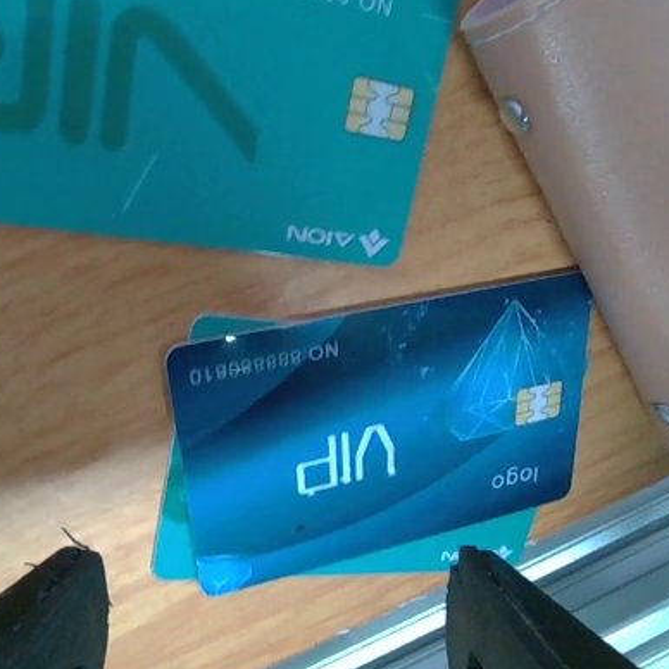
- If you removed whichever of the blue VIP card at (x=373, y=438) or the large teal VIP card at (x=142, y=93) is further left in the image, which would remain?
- The blue VIP card
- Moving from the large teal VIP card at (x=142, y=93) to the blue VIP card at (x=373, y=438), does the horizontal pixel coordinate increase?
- Yes
